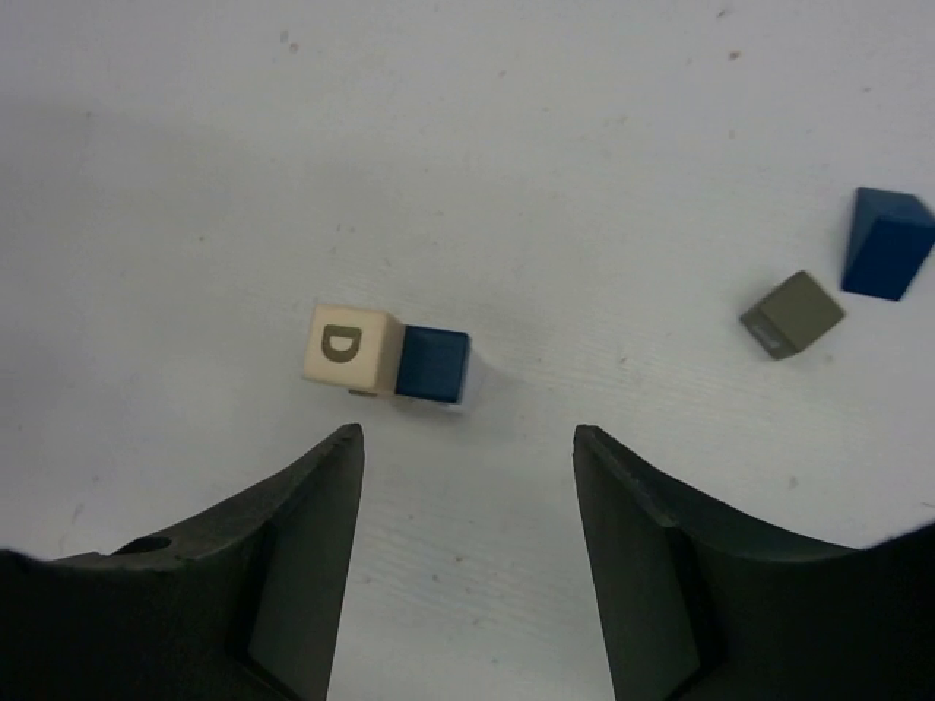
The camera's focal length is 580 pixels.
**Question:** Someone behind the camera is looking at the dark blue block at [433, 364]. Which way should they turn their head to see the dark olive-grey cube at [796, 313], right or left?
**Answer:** Right

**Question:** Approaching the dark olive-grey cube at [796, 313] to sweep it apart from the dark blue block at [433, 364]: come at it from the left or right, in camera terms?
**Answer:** Left

